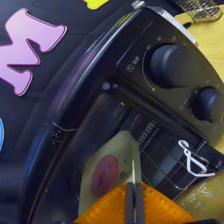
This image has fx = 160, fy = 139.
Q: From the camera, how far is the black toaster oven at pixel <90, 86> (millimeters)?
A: 96mm
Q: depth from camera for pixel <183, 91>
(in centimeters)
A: 12.0cm
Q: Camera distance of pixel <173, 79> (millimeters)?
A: 100mm
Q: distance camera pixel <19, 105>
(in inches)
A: 22.5in
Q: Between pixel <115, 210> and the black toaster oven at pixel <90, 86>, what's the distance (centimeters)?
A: 9.6cm
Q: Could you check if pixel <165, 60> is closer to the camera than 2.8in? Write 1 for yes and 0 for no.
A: 0
